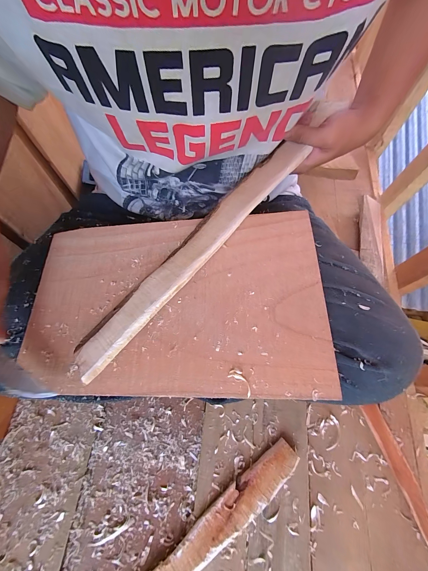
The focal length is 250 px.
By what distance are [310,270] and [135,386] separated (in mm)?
216

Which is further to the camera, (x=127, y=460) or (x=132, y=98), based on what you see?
(x=127, y=460)

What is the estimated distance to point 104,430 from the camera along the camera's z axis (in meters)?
0.415

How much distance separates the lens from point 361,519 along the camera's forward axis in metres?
0.368

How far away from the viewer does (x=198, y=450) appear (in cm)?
40.7

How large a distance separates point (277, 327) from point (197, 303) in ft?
0.285

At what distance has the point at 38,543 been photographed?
13.89 inches

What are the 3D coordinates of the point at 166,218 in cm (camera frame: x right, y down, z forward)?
(-6.7, -9.5, 35.2)

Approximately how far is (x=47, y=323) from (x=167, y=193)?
0.708 feet

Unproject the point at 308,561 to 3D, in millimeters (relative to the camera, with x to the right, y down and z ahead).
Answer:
(136, 399, 349)

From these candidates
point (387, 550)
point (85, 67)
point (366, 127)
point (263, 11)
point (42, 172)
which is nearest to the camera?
point (263, 11)

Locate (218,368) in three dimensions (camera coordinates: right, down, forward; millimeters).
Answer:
(4, 80, 237)

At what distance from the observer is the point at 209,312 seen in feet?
0.860

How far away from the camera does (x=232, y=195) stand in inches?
11.79

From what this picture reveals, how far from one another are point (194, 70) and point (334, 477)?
1.828 feet

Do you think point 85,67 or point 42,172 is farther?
point 42,172

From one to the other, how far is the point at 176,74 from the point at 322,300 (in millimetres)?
239

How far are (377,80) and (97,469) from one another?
26.41 inches

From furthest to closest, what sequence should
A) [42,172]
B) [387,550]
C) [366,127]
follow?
[42,172] > [387,550] > [366,127]

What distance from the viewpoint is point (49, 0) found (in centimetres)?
17.0

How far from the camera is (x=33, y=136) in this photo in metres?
0.440

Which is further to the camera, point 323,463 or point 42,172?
point 42,172

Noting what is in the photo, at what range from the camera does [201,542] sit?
0.343 meters
